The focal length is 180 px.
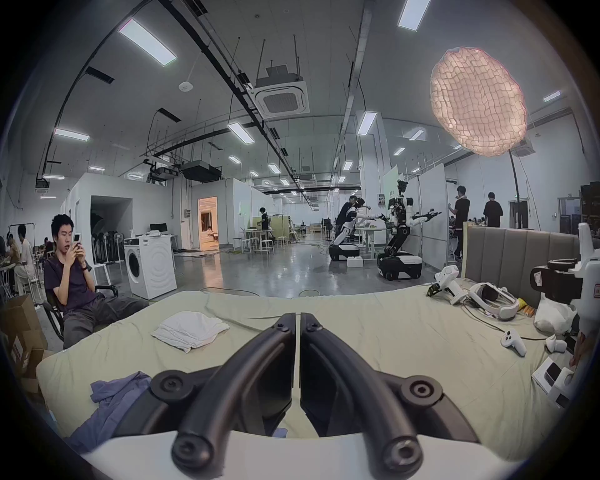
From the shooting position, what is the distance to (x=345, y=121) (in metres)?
4.570

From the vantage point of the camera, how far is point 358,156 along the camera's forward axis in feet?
20.222

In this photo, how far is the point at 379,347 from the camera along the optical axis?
1.490ft

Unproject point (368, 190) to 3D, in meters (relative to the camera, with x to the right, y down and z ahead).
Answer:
(2.295, -1.674, 5.502)

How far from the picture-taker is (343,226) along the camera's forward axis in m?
3.895

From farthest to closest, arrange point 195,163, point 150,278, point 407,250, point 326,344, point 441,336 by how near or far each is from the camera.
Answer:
point 195,163 > point 407,250 > point 150,278 > point 441,336 > point 326,344

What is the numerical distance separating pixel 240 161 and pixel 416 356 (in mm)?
8000

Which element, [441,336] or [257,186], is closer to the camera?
[441,336]

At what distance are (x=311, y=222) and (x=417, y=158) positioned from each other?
17.591 feet

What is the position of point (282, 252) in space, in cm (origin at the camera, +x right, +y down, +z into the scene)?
(-53.4, 36.4, 522.5)

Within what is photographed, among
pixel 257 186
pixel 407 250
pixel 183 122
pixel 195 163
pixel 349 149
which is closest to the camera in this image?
pixel 407 250

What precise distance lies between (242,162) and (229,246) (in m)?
3.636

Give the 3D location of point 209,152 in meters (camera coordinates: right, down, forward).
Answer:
(-3.643, -3.525, 5.922)

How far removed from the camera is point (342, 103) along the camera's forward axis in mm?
4345

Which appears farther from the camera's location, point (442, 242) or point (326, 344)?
point (442, 242)

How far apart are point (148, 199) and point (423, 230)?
27.802 feet

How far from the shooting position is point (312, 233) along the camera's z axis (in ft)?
22.354

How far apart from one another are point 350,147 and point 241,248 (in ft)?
18.579

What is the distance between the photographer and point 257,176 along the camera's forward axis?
7347 millimetres

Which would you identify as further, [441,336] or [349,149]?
[349,149]

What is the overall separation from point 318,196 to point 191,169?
5105 mm

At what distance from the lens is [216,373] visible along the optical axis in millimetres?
51

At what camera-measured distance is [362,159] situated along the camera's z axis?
550.6 cm
